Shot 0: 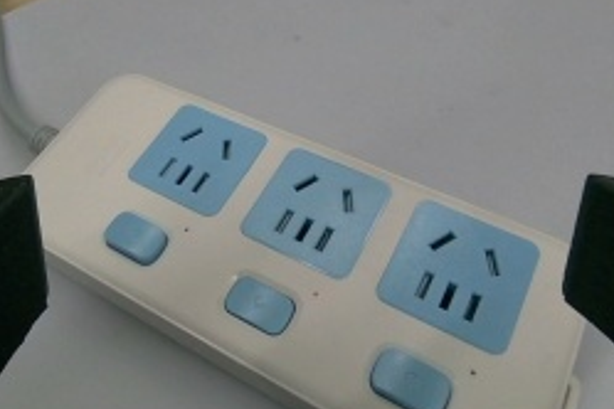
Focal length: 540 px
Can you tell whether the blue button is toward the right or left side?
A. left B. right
B
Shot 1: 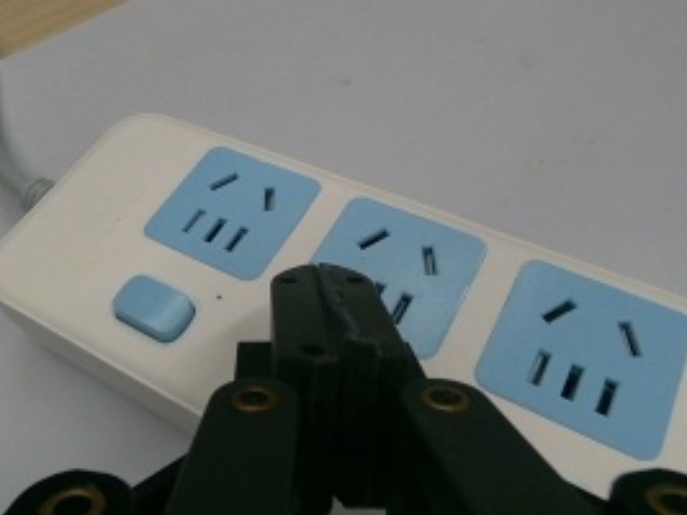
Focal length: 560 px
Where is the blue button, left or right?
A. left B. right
A
